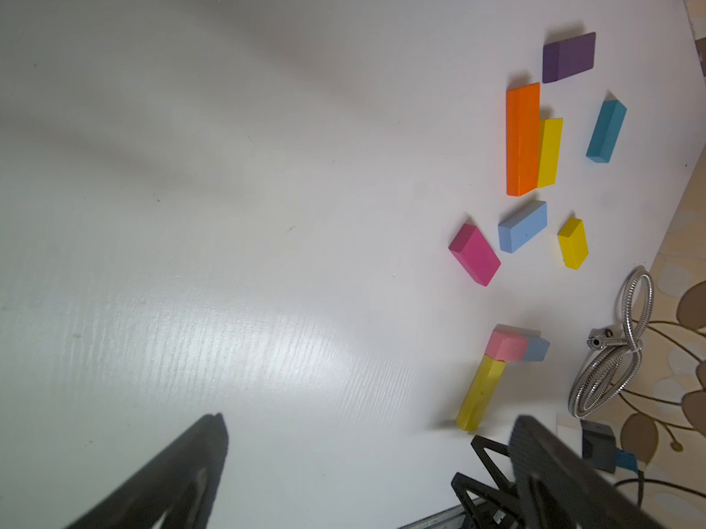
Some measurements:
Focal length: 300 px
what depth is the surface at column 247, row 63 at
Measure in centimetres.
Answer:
about 16.2 cm
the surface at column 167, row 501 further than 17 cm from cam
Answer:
no
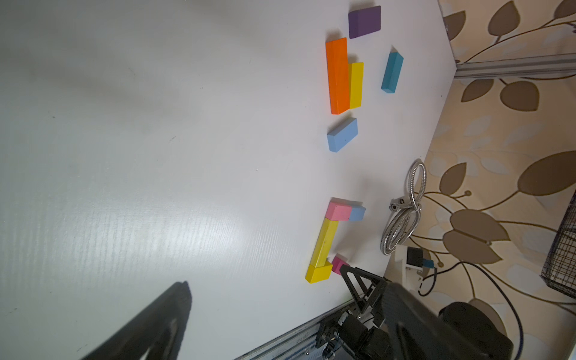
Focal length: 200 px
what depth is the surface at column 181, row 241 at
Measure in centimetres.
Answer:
about 21.3 cm
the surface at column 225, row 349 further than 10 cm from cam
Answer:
yes
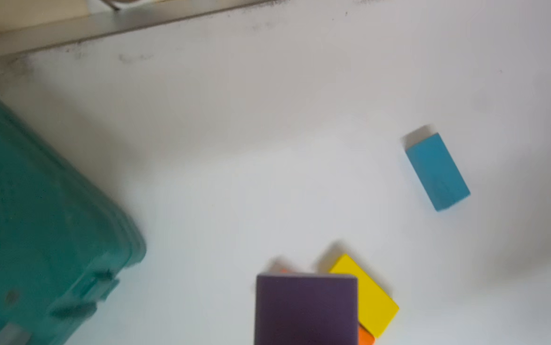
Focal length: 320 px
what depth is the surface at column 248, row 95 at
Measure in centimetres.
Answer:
about 28.2 cm
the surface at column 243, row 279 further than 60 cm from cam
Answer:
no
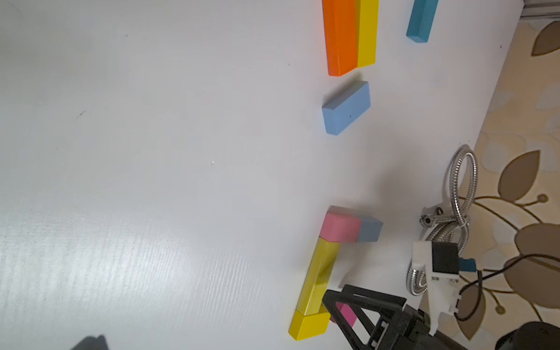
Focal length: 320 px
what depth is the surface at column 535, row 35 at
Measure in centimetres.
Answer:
about 70.1 cm
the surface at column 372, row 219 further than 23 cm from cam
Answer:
yes
